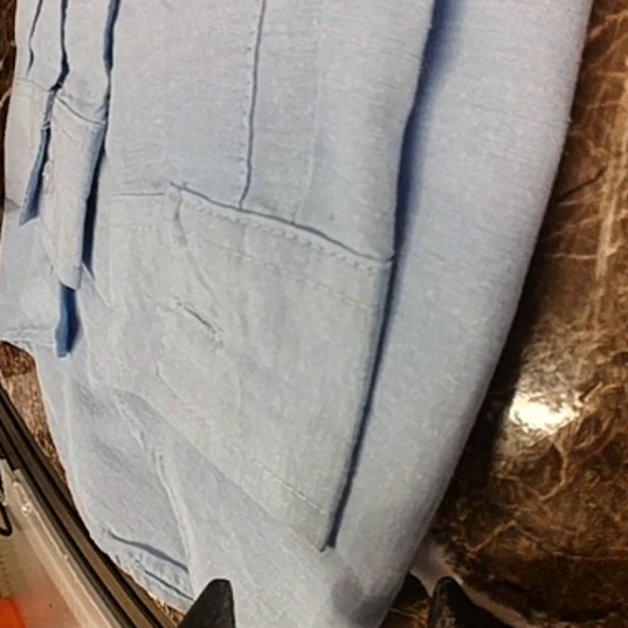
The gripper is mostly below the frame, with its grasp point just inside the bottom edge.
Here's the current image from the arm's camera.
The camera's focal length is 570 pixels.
How far are you from the cloth seen at column 276, row 199? Measure from the fingertips.
=> It measures 3.0 inches.
